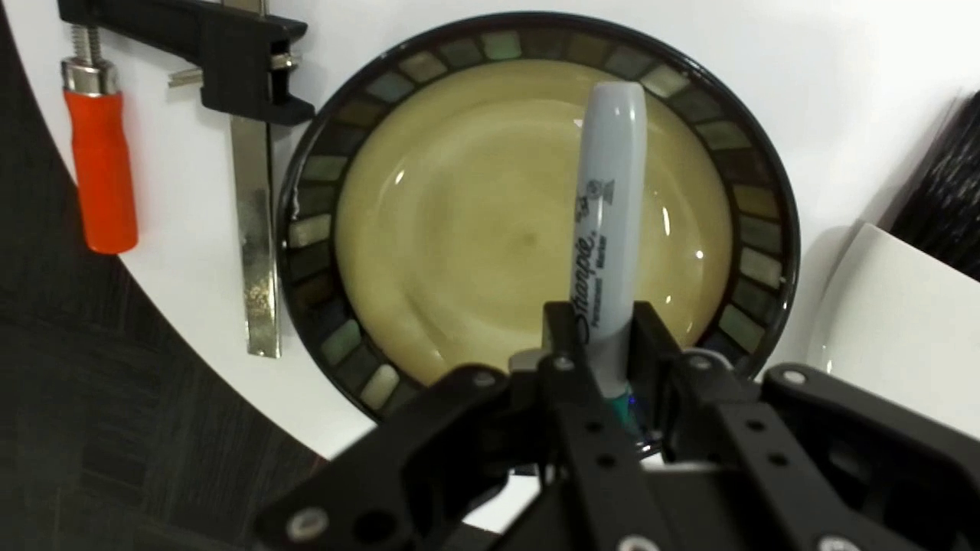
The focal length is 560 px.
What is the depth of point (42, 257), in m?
1.25
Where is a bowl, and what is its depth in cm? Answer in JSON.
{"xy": [426, 200], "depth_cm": 25.2}
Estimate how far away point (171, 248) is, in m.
0.29
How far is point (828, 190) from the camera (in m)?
0.25
